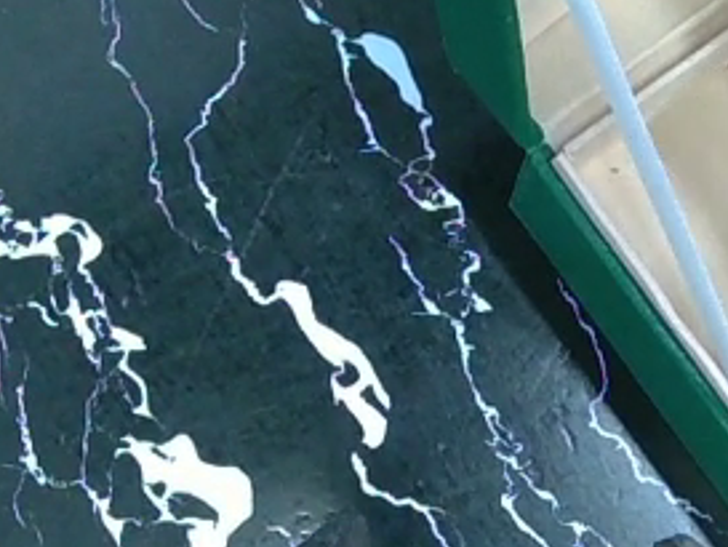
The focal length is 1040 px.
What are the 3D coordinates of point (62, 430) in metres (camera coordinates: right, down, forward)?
(-0.082, 0.044, 0.298)

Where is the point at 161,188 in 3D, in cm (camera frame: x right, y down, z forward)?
(-5.5, -2.2, 30.5)

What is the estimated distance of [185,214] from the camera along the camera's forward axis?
304 mm

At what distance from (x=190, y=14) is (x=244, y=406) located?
110 millimetres

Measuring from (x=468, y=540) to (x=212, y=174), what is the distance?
12.4 centimetres

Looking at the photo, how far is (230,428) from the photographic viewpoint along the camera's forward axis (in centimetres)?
29.5

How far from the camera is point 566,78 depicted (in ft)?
0.792

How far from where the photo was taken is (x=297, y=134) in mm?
305

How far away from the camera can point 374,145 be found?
0.994 ft

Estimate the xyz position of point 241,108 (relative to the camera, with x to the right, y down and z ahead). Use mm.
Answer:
(-33, -45, 307)

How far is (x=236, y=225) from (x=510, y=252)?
77mm

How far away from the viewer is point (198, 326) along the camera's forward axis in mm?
300

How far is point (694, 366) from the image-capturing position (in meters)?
0.233

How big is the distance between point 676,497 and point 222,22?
0.184 metres

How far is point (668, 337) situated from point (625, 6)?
77 mm

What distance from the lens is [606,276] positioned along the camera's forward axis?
0.258 m

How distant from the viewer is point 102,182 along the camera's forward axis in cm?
30.7

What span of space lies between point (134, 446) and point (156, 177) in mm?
75
